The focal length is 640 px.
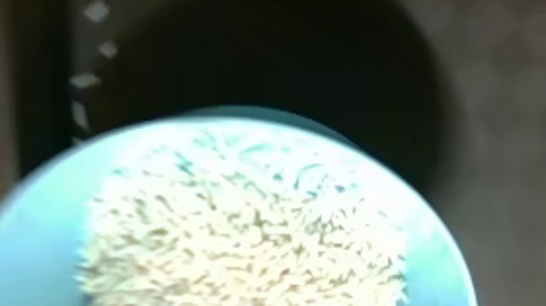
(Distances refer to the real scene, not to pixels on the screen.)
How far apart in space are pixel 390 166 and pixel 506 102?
38 millimetres

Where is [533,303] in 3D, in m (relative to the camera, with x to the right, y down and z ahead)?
(0.086, 0.050, 0.199)

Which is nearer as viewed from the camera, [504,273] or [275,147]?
[275,147]

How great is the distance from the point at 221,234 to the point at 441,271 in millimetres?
63

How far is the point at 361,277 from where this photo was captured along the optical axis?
0.181 meters

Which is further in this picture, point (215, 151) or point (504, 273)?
point (504, 273)

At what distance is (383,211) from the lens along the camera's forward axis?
0.175m

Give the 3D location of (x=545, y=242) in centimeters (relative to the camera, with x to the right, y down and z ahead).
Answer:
(8.6, 2.9, 19.1)

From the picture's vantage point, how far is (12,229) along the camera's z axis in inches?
6.14

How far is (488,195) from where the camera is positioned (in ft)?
0.609

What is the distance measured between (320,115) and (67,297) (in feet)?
0.285

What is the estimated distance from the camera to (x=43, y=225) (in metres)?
0.169

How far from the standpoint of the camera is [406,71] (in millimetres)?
173

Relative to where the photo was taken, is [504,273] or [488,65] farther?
[504,273]

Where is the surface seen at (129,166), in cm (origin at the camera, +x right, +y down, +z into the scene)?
(-3.8, 0.4, 17.9)

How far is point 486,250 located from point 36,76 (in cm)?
13.9

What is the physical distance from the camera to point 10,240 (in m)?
0.159

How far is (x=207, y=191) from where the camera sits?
0.178 meters

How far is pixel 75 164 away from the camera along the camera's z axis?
6.30 inches

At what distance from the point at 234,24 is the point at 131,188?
53 mm

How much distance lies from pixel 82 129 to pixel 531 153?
0.128m
